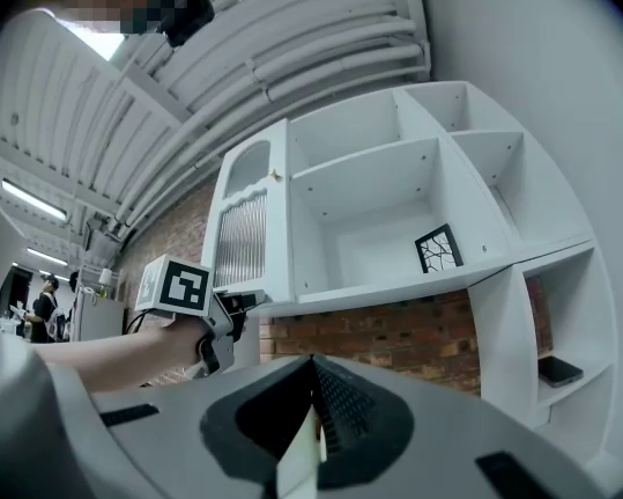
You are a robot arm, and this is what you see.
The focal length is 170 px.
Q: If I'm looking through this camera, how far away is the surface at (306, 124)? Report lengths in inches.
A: Depth: 22.8 in.
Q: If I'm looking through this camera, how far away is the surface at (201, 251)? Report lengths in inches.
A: About 39.5 in.
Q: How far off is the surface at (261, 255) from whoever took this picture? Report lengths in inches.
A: I'd estimate 14.5 in.
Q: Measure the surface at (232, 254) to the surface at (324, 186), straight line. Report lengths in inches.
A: approx 11.8 in
